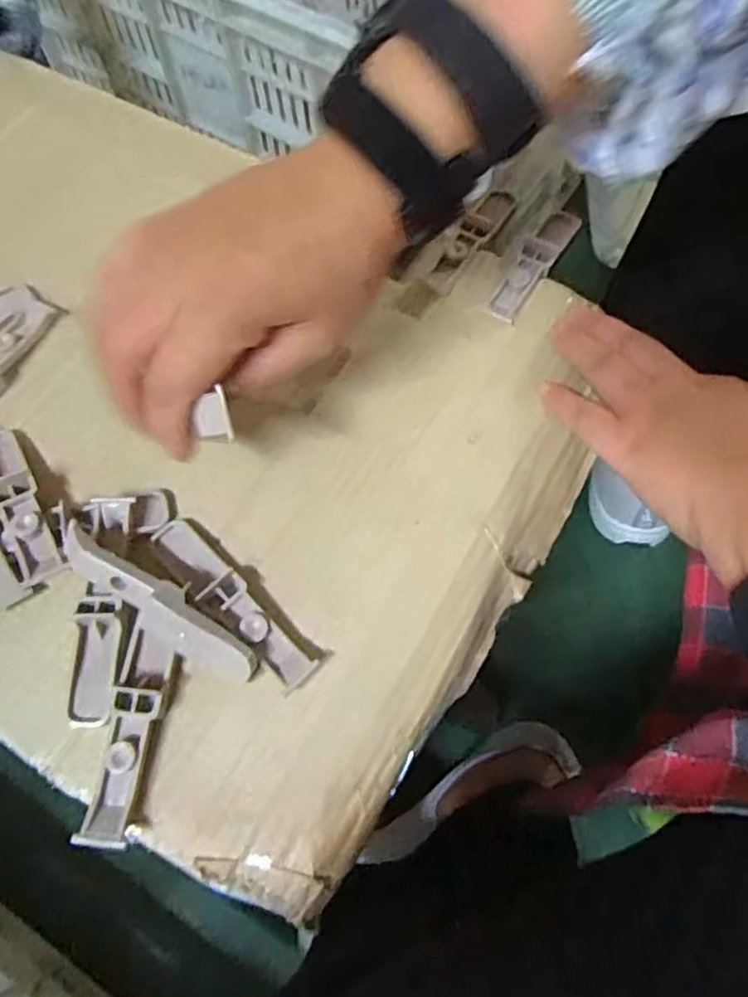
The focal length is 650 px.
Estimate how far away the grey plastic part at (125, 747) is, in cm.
26.8
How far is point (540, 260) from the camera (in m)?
0.365
